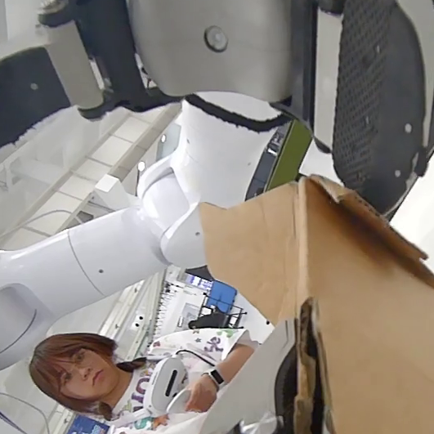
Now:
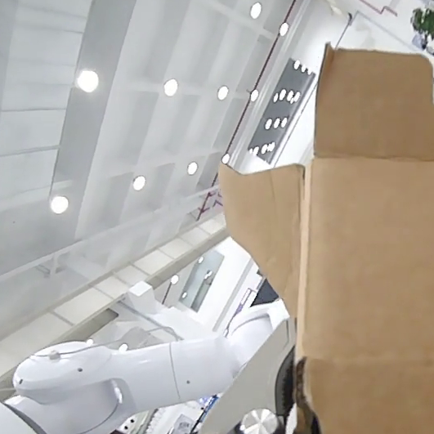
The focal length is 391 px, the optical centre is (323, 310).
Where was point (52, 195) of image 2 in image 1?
out of view
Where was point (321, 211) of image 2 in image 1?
moved
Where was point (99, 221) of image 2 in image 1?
hidden
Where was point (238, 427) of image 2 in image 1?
on the gripper
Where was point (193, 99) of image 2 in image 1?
out of view
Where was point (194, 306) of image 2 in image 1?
hidden
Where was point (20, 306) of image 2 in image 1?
out of view
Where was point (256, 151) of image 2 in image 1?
out of view
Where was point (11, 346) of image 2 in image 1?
out of view
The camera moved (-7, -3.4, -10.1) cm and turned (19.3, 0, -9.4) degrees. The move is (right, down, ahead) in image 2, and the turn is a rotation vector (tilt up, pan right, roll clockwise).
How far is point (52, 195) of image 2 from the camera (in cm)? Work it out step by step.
Match in image 1: out of view, so can't triangulate
Estimated depth: about 461.6 cm
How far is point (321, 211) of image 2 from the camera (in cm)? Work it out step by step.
Match in image 1: it moved, so can't triangulate
Estimated depth: about 9.4 cm
